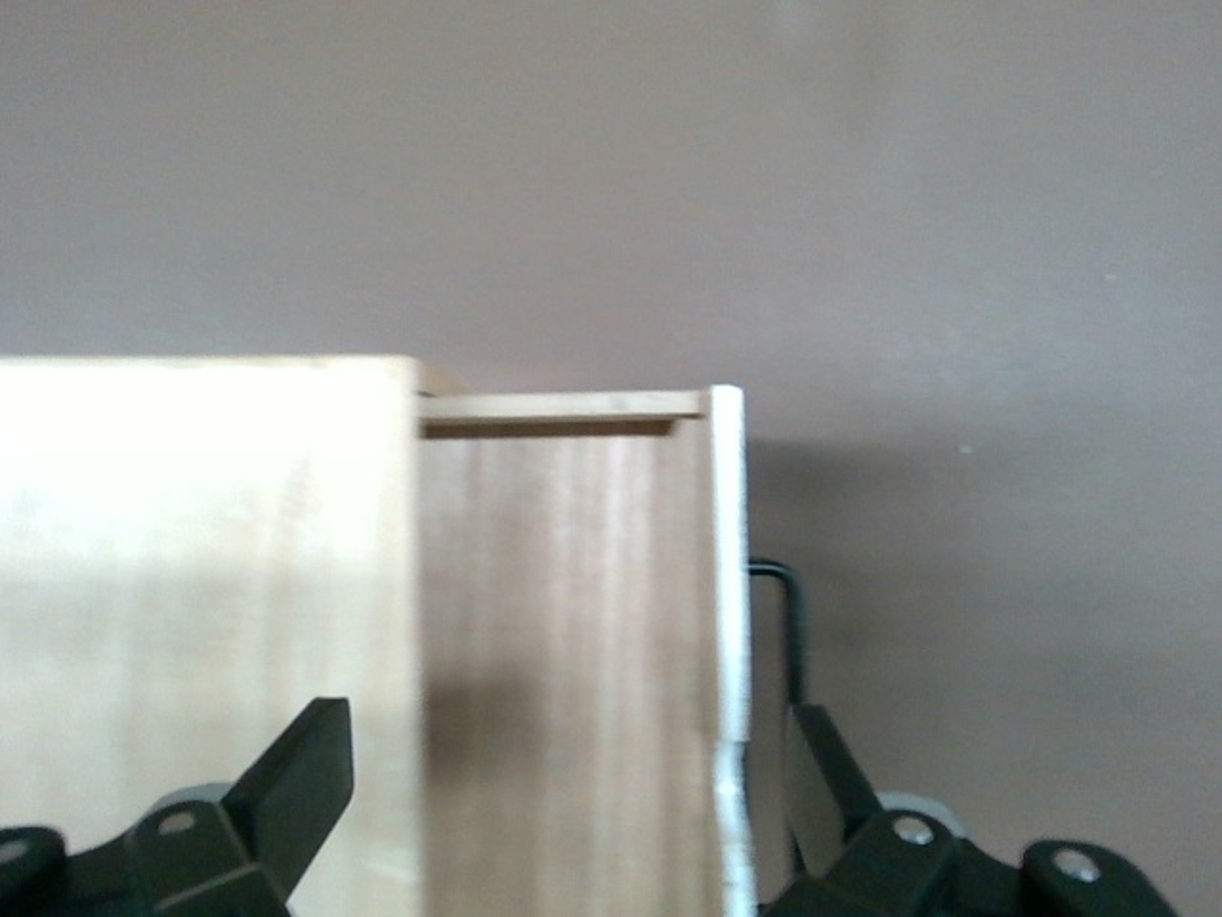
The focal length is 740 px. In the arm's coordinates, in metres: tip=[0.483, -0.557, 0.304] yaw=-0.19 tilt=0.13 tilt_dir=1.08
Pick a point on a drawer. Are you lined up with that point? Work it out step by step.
Drawer: at (573, 648)
Spot straight below the gripper: (581, 613)
Offset right in the picture ≈ -0.004 m
Offset up in the picture ≈ -0.016 m
Picture right, in the arm's axes = (cos(yaw), sin(yaw)) = (cos(-0.19), sin(-0.19)) = (0.982, -0.189)
Picture up, in the arm's axes = (-sin(yaw), cos(yaw)) = (0.189, 0.982)
Move = offset right × picture right + offset up × picture up = -0.004 × (0.982, -0.189) + (-0.016) × (0.189, 0.982) = (-0.007, -0.015) m
New position = tip + move = (0.483, -0.557) + (-0.007, -0.015) = (0.476, -0.572) m
Distance to move = √((-0.007)² + (-0.015)²) = 0.017 m
Lined up (within 0.02 m)? 0.017 < 0.02, so yes
